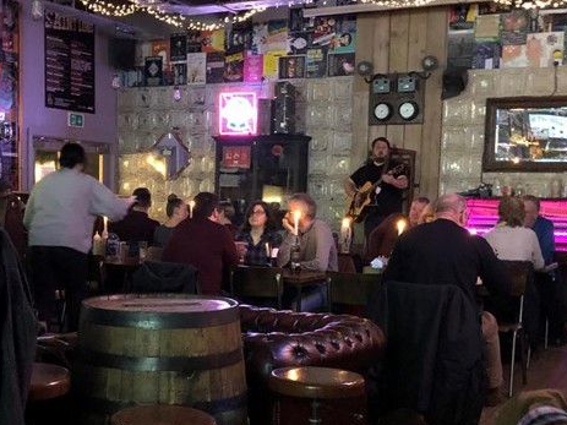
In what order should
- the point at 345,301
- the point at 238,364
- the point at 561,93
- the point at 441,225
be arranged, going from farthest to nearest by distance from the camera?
1. the point at 561,93
2. the point at 345,301
3. the point at 441,225
4. the point at 238,364

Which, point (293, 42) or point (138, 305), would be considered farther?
point (293, 42)

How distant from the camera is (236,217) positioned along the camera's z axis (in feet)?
32.3

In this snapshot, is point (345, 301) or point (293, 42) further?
point (293, 42)

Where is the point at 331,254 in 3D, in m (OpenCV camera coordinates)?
(0.36, 0.32, 5.97)

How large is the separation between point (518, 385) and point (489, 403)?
57 cm

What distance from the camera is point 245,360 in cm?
315

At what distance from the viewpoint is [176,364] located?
8.26ft

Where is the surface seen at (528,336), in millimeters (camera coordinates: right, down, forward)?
(1834, 930, 6014)

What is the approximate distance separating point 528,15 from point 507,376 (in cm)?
461

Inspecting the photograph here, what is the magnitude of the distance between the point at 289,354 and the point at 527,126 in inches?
253

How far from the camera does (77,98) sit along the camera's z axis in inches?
407

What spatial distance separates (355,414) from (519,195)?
5753 mm

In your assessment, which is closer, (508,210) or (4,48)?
(508,210)

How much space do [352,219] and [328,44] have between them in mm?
2434

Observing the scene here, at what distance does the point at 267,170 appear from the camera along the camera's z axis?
32.3 feet

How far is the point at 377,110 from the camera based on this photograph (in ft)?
31.2

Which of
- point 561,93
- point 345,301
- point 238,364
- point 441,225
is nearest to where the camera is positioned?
point 238,364

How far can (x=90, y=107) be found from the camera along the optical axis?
34.8 ft

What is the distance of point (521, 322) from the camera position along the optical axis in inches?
219

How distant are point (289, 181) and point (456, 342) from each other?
579 centimetres

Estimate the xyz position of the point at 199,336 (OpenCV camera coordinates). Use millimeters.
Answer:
(-278, 406, 2549)

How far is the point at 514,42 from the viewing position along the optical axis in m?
8.90
